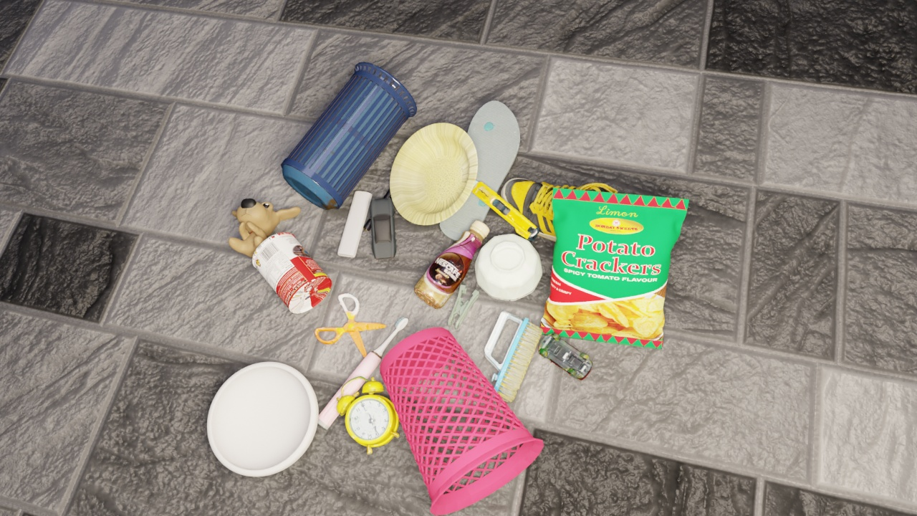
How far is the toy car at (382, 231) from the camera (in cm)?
116.6
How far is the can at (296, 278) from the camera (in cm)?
113.4
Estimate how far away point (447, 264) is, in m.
1.091
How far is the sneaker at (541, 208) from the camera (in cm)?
110.5
